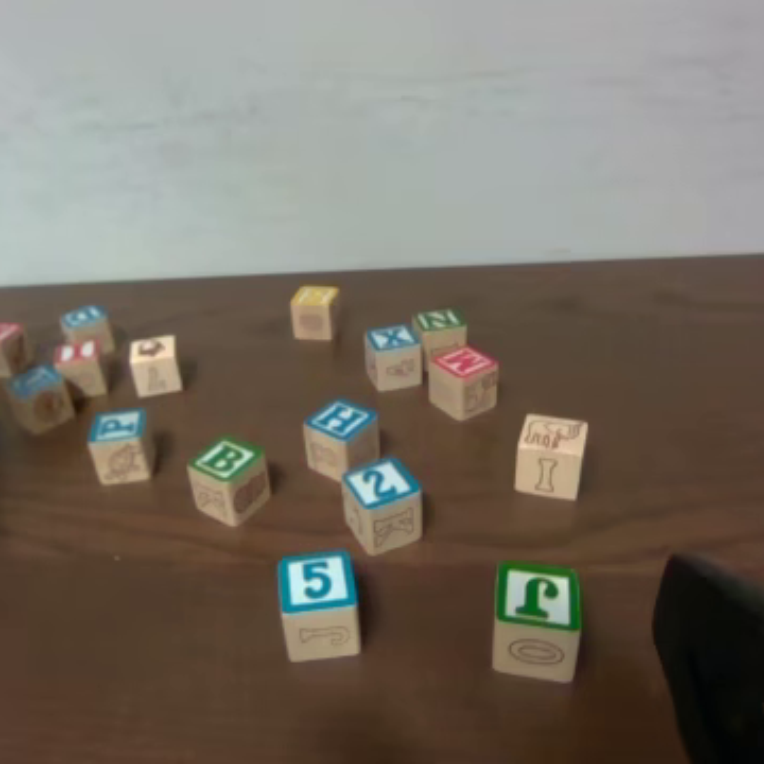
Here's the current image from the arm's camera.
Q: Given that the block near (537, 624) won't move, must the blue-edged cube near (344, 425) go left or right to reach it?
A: Right
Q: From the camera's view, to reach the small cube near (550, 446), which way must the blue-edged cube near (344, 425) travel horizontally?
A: Right
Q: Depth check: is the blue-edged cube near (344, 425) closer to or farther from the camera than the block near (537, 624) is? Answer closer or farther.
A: Farther
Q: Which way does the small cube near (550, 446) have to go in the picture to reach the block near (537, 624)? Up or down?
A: Down
